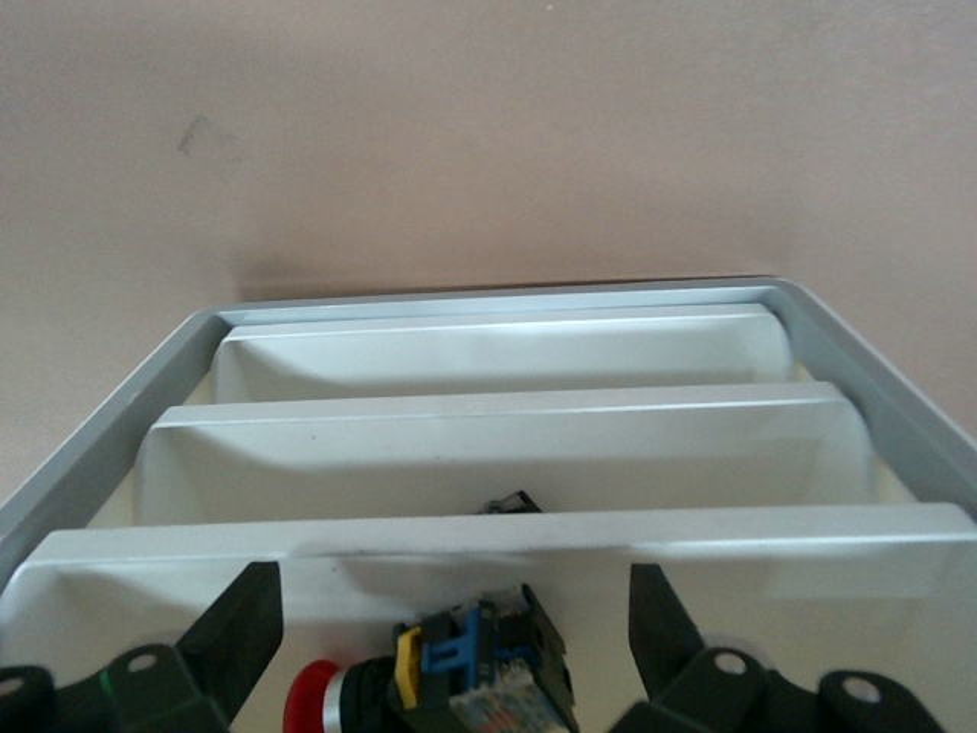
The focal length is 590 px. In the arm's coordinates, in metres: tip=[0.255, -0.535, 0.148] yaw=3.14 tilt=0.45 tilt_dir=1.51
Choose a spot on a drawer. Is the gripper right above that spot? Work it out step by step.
Drawer: pixel (506, 536)
Going straight down, the gripper lands at: (456, 595)
Gap right in the picture ≈ 0.014 m
Gap up in the picture ≈ 0.021 m
Picture right, in the arm's axes = (cos(yaw), sin(yaw)) = (cos(3.14), sin(3.14)) = (-1.000, 0.002)
Picture up, in the arm's axes = (-sin(yaw), cos(yaw)) = (-0.002, -1.000)
Move = gap right × picture right + gap up × picture up = 0.014 × (-1.000, 0.002) + 0.021 × (-0.002, -1.000) = (-0.014, -0.021) m
Target = tip + move = (0.255, -0.535) + (-0.014, -0.021) = (0.241, -0.556) m
Length of the move = √((-0.014)² + (-0.021)²) = 0.025 m
Lined up (within 0.02 m)? 0.025 ≥ 0.02, so no
